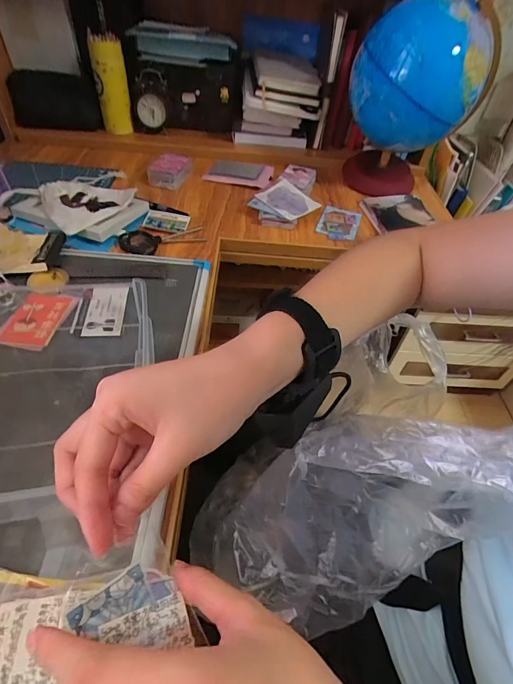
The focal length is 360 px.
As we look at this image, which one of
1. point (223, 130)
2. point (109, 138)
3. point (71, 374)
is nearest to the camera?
point (71, 374)

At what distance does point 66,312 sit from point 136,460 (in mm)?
285

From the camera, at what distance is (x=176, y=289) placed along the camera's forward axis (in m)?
0.48

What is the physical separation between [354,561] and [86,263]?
472 millimetres

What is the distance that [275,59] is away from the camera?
769mm

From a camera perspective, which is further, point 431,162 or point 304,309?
point 431,162

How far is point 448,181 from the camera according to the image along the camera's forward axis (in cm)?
88.7

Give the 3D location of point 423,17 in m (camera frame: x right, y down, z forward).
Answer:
(0.260, -0.505, 0.558)

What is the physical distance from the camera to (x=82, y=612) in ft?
0.51

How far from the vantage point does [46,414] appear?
0.33 metres

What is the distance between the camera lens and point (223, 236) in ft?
1.93

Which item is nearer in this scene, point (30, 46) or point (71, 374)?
point (71, 374)

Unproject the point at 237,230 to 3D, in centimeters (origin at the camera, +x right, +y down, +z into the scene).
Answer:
(-3.2, -18.7, 60.3)

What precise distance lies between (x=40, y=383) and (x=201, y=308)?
207 mm

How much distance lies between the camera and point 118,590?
6.48 inches

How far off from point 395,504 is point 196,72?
884 mm

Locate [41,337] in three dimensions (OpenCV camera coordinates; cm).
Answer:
(-23.7, -0.5, 39.5)

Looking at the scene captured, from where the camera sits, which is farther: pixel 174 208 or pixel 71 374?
pixel 174 208

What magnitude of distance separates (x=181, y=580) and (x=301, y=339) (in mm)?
147

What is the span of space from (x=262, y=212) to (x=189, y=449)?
53.0cm

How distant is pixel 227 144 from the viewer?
2.600 ft

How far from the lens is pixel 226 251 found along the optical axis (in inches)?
24.00

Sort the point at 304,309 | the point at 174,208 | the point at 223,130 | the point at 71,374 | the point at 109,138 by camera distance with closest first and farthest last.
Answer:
the point at 304,309, the point at 71,374, the point at 174,208, the point at 109,138, the point at 223,130
